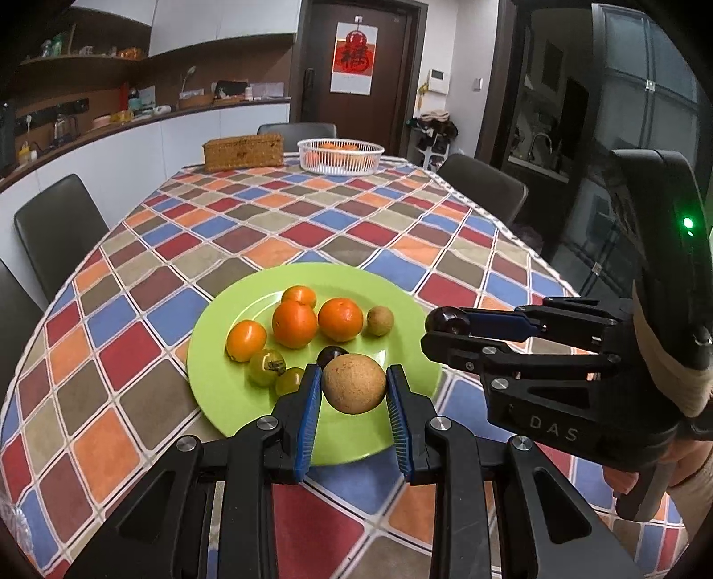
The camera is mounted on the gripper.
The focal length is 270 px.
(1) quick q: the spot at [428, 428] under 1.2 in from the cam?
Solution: no
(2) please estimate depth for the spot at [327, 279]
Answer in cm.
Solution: approximately 30.0 cm
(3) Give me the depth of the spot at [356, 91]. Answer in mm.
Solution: approximately 1759 mm
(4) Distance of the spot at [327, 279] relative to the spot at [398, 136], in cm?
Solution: approximately 223.9 cm
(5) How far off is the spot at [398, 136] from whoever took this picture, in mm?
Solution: approximately 2003 mm
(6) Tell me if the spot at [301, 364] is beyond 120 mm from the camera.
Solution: yes
